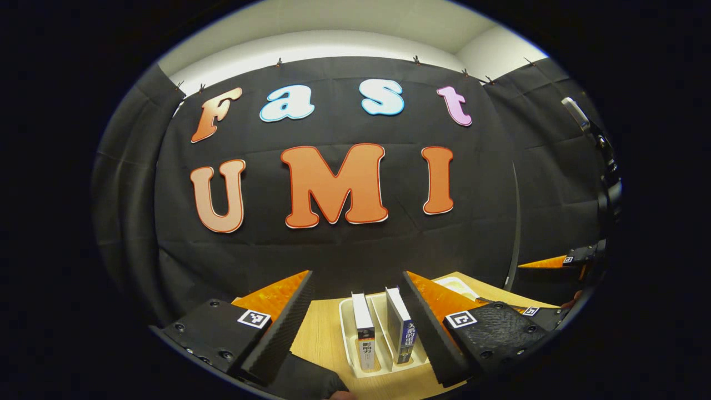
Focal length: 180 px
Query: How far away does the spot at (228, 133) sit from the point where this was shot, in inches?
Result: It's 22.2in away.
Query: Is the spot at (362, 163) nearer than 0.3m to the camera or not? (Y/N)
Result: N
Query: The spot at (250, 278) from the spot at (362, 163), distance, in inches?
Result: Close to 27.8in.
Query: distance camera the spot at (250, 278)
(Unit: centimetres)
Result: That's 60.6cm.
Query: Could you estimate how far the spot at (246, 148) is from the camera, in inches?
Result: Roughly 22.5in.
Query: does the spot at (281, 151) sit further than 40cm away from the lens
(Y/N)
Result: Y
